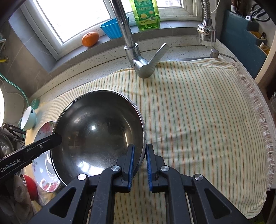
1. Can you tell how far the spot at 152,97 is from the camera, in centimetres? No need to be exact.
Approximately 24 centimetres.
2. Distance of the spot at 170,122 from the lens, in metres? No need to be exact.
Approximately 0.20 metres.
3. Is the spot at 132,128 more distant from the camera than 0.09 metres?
Yes.
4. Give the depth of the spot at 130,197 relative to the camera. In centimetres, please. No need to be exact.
Approximately 15 centimetres.
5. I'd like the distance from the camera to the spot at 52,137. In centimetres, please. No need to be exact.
Approximately 12 centimetres.
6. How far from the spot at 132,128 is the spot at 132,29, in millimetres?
Approximately 421 millimetres.
